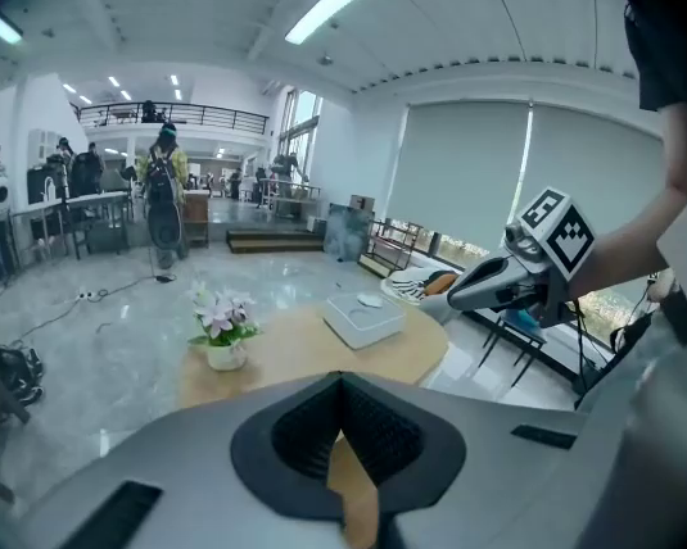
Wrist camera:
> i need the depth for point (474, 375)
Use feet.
4.0
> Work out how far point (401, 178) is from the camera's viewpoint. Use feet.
9.1
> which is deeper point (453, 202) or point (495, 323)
point (453, 202)
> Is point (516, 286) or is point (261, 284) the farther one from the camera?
point (261, 284)
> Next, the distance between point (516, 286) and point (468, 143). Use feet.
9.2
